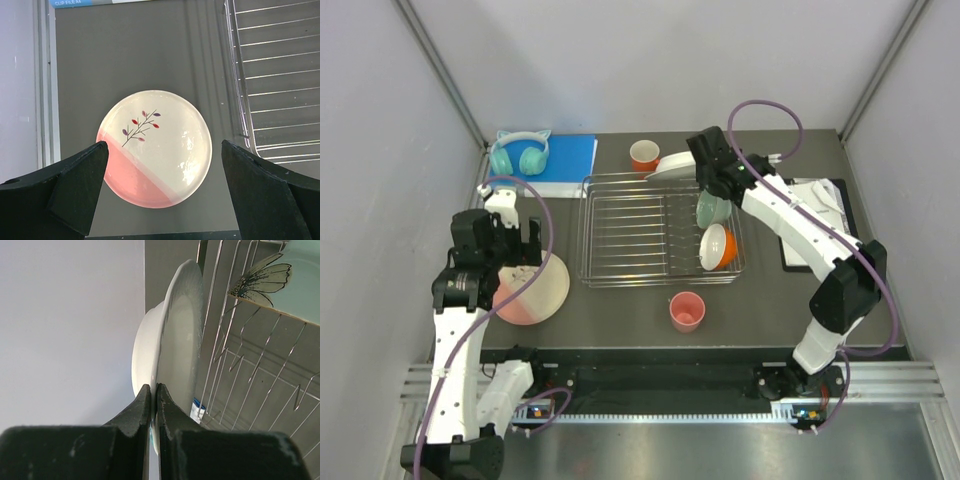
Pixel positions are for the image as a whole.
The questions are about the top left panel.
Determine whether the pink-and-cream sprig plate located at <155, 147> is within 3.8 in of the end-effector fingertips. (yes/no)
no
